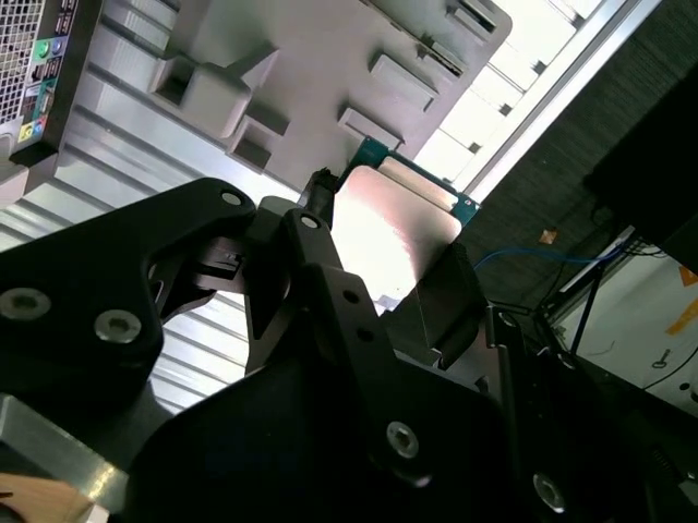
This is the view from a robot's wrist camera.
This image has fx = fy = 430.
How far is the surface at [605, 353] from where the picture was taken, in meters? 1.474 meters
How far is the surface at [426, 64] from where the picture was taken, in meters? 0.330 meters
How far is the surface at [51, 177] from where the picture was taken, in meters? 0.384 meters
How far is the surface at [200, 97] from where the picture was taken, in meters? 0.217 meters
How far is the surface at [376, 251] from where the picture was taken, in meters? 0.153 meters
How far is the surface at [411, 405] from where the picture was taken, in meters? 0.070 meters
